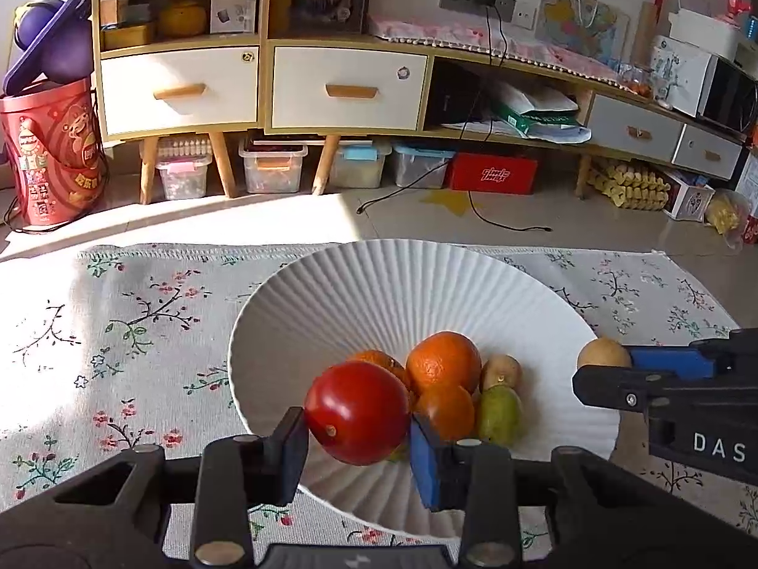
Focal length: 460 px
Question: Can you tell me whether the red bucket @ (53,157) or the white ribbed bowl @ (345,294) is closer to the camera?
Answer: white ribbed bowl

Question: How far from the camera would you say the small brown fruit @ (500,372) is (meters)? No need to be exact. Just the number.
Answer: 0.24

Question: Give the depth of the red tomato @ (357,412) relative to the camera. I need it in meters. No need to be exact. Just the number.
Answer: 0.14

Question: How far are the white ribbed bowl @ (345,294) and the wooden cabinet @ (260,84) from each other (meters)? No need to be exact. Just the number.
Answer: 0.83

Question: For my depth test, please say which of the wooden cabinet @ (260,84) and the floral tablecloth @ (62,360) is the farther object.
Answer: wooden cabinet

